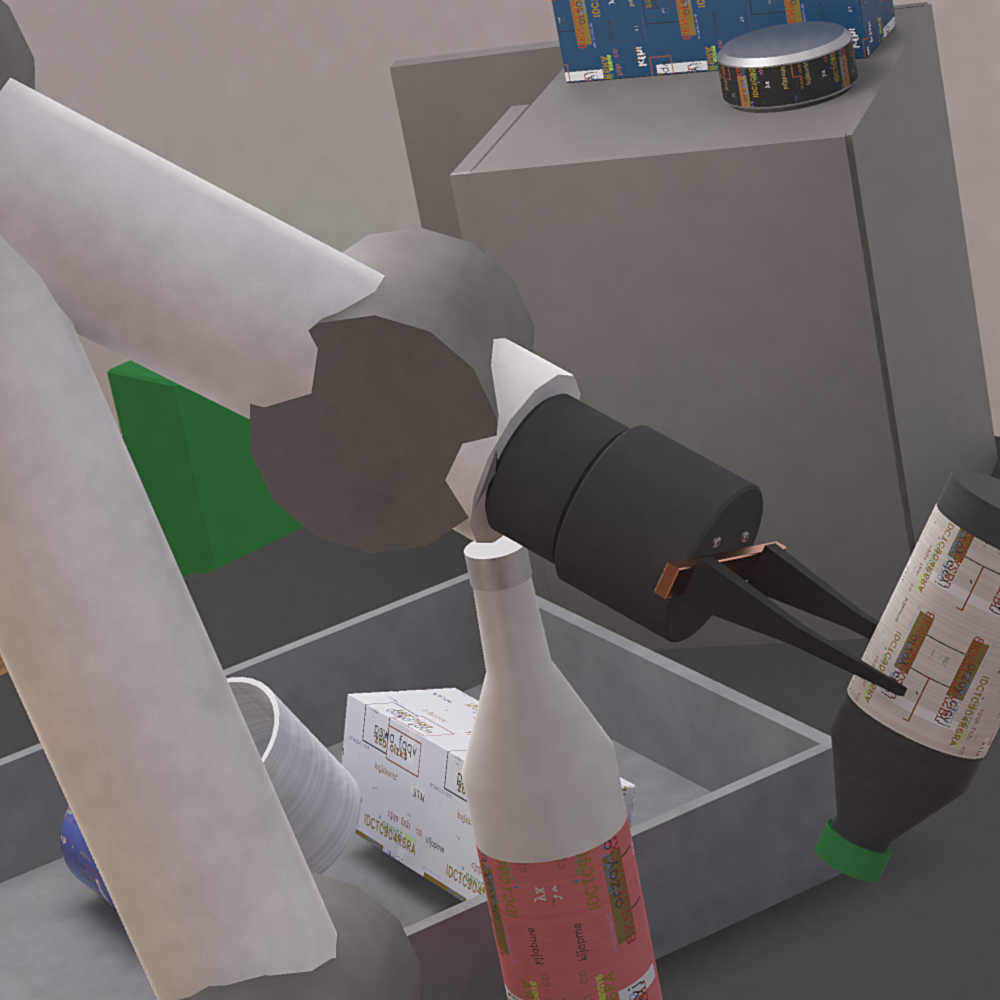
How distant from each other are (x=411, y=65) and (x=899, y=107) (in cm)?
39.2

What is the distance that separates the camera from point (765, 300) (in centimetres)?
224.5

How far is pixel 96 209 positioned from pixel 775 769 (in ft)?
2.093

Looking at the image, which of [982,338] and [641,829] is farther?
[982,338]

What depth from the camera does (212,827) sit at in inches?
61.74

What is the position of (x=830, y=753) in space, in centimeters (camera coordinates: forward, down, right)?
(200.8, 13.8, 18.0)

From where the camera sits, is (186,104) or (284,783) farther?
(186,104)

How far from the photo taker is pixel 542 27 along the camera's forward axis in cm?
461.2

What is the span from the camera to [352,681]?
2.305 m

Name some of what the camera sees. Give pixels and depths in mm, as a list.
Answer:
- can (787, 67): 2252 mm

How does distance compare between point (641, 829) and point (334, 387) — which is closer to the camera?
point (334, 387)

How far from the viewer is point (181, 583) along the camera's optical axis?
1572 millimetres

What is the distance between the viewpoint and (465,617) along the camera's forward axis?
2.337 meters

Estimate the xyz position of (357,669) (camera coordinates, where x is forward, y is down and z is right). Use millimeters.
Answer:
(2305, 106, -89)

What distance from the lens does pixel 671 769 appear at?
2.184 meters

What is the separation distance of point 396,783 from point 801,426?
1.212ft

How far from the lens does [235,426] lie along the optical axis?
4782 millimetres

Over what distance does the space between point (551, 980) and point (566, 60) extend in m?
0.810
